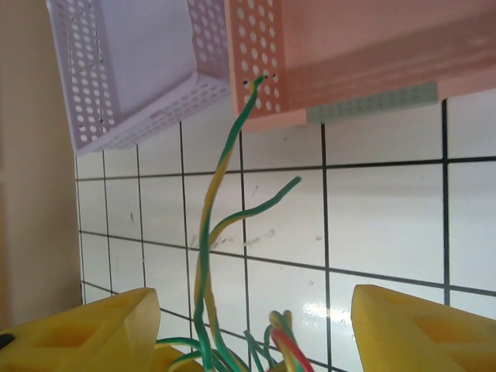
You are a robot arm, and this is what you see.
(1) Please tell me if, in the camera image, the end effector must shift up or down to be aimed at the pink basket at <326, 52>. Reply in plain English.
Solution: Seen from the hand camera, aiming at the pink basket at <326, 52> calls for a shift up.
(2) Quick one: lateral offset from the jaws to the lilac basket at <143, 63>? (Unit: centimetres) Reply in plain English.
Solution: Lining my fingers up with the lilac basket at <143, 63> takes a sideways move of 15.5 centimetres left.
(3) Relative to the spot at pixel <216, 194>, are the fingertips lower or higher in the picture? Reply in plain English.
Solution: The fingertips are lower in the picture.
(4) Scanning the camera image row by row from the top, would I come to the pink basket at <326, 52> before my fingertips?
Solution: Yes.
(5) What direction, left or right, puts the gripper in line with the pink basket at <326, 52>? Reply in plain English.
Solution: From the hand's current position, the pink basket at <326, 52> is to the right.
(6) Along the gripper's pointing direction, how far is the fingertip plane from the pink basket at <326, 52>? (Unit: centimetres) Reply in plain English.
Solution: For the fingertips to be even with the pink basket at <326, 52>, the arm must advance 24.5 centimetres.
